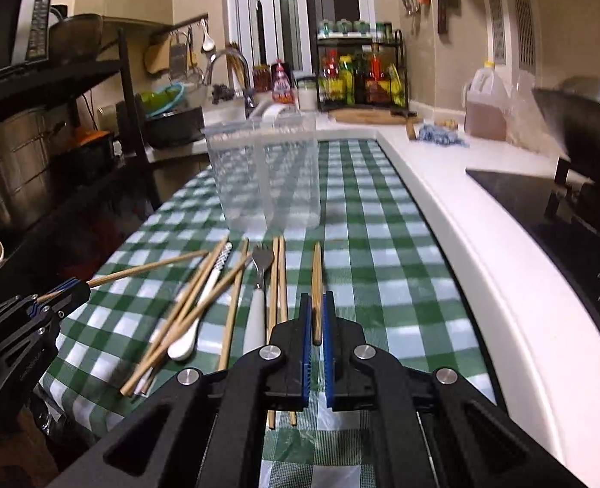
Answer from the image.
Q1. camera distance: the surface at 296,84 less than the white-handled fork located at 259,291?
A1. No.

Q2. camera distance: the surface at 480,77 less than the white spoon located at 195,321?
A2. No.

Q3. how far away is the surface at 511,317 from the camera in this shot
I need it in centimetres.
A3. ~13.9 cm.

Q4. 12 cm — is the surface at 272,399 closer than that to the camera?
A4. Yes.

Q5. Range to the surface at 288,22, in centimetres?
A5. ~103.4 cm.

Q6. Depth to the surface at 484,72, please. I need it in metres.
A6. ~0.504 m.

